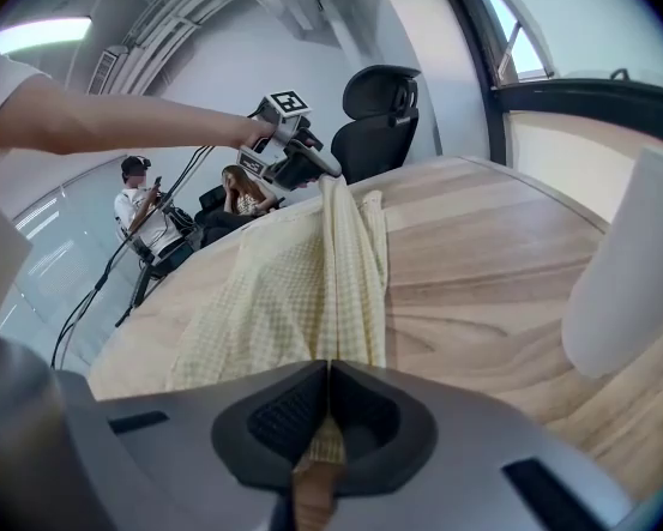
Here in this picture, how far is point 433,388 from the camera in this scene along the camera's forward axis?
0.210ft

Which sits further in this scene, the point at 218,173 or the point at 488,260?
the point at 218,173

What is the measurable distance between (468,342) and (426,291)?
0.050m

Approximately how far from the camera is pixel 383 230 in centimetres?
22.1

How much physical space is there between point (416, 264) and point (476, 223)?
0.092m

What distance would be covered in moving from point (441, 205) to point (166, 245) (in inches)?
67.88

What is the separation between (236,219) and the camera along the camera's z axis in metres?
1.172

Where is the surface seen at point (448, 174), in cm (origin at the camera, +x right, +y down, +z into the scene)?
(22.7, -17.8, 29.6)

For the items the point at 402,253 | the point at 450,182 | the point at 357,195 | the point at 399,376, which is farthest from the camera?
the point at 357,195

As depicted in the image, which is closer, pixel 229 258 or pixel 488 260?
pixel 488 260

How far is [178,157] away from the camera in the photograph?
5.527 ft

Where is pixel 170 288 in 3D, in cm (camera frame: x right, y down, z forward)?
(-50.0, 6.7, 44.7)

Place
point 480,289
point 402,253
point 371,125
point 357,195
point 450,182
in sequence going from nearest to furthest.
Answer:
point 480,289 → point 402,253 → point 450,182 → point 357,195 → point 371,125

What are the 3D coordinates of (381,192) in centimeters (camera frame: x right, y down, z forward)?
(10.0, -14.5, 33.9)

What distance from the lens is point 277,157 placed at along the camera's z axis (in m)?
0.261

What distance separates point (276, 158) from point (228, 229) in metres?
1.067

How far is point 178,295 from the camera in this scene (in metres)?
0.364

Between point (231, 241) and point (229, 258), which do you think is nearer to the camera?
point (229, 258)

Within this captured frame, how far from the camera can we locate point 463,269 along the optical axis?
0.436 ft

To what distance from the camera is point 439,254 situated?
0.157m

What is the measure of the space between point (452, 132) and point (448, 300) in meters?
0.878

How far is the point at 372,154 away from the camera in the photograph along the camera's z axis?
1.902 ft

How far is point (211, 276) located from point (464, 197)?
0.484 meters
